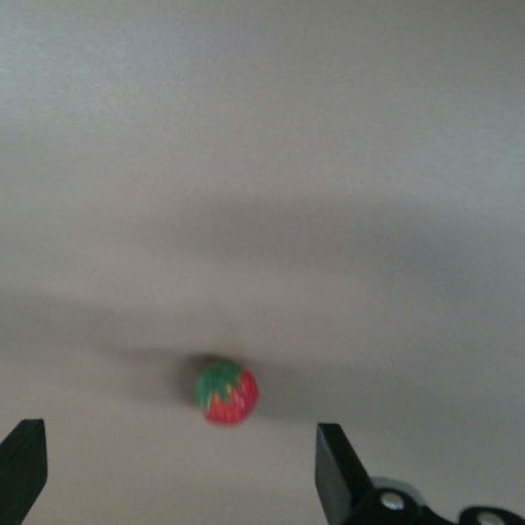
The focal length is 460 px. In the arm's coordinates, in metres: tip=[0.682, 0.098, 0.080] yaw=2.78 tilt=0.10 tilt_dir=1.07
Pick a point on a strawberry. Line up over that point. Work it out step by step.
Strawberry: at (227, 393)
Spot straight below the gripper: (195, 344)
Gap right in the image ≈ 0.017 m
Gap up in the image ≈ -0.016 m
Image right, in the arm's axes = (cos(yaw), sin(yaw)) = (cos(2.78), sin(2.78)) = (-0.935, 0.354)
Image up, in the arm's axes = (-sin(yaw), cos(yaw)) = (-0.354, -0.935)
Move = gap right * image right + gap up * image up = 0.017 * (-0.935, 0.354) + (-0.016) * (-0.354, -0.935) = (-0.010, 0.021) m
Target = tip + move = (0.682, 0.098) + (-0.010, 0.021) = (0.672, 0.119) m
Length of the move = sqrt((-0.010)^2 + 0.021^2) = 0.023 m
Lined up to begin with (within 0.02 m)? 0.023 >= 0.02, so no
